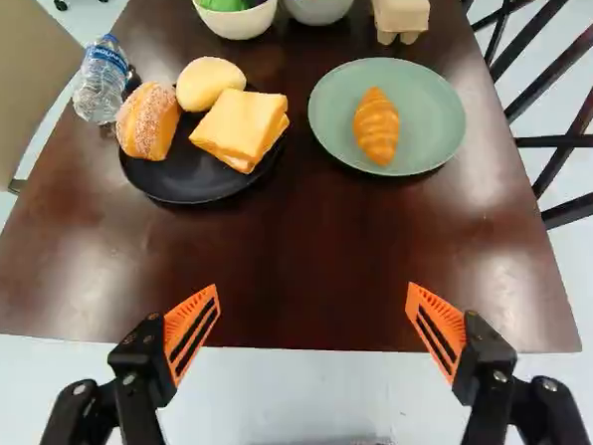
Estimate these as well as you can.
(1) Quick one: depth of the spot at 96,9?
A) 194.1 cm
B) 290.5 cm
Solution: A)
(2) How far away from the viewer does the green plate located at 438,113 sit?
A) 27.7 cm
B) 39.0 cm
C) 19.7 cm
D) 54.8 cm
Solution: B)
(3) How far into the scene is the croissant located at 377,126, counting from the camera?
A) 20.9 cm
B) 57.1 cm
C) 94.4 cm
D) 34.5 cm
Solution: D)
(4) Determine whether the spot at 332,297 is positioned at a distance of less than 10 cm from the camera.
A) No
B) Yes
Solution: A)
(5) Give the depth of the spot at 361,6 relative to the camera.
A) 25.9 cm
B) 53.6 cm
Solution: B)
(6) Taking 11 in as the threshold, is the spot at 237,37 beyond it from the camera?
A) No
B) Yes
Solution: B)
